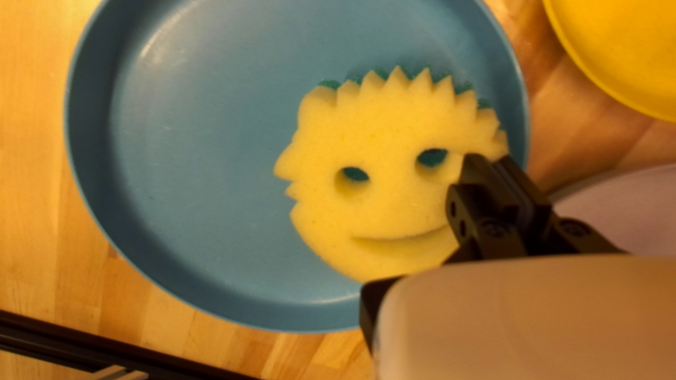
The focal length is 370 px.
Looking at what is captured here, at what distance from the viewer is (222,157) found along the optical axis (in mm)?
226

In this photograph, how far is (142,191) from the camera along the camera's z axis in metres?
0.238

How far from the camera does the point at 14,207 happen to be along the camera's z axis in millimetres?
251

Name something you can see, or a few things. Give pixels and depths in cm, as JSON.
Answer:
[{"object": "sponge", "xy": [380, 204], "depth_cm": 16.1}]

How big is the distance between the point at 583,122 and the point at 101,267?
33.3cm

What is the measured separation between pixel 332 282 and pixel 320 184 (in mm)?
130

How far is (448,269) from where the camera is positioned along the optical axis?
7.8 cm

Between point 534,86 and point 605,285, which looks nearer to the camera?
point 605,285

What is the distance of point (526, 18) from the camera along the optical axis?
7.34 inches

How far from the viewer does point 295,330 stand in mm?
264

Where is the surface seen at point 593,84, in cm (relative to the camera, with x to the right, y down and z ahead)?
(14.0, -5.6, 20.2)

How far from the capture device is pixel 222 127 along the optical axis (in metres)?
0.217

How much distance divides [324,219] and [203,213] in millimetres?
113

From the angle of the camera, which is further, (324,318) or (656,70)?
(324,318)

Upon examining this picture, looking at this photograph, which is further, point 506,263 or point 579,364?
point 506,263

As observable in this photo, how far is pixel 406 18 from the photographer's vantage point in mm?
185

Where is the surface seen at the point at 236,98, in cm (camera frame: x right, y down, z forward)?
(-5.5, -5.0, 20.8)

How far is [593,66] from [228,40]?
0.601ft
